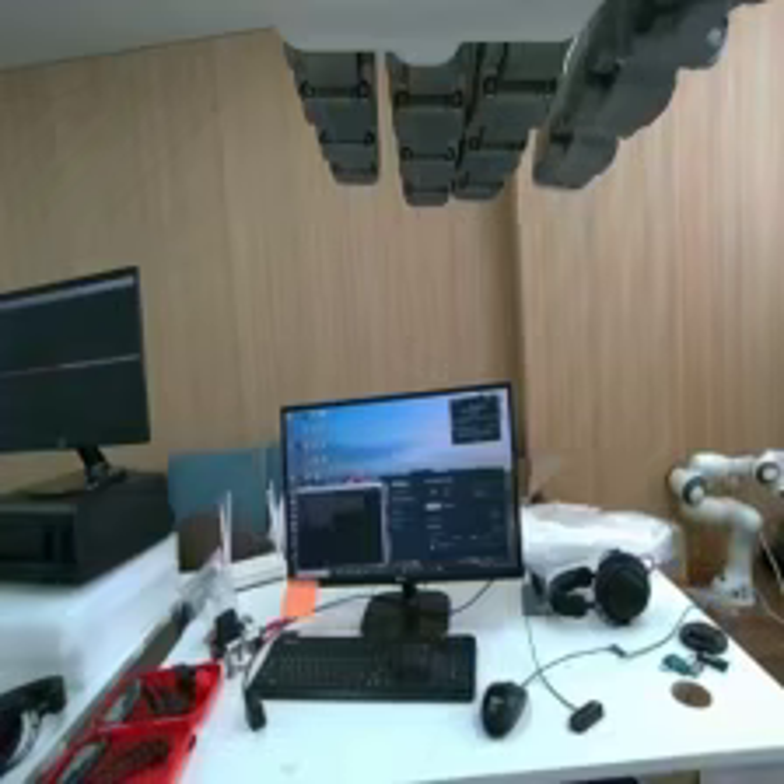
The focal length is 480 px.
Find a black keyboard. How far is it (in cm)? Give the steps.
Pixel: (295, 666)
Edge pixels: (264, 666), (474, 671)
Size in pixels = sqrt((474 - 264)^2 + (671 - 666)^2) = 210 px
Actual size ≈ 43.1 cm
Distance from the camera = focal length * actual size / size in pixels = 480 * 43.1 / 210 = 98.5 cm
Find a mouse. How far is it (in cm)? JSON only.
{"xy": [505, 705], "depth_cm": 78.9}
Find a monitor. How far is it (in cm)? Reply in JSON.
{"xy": [71, 358], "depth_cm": 121.0}
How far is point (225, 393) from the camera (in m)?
2.899
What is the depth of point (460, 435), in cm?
108.1
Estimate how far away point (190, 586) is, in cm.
113.4
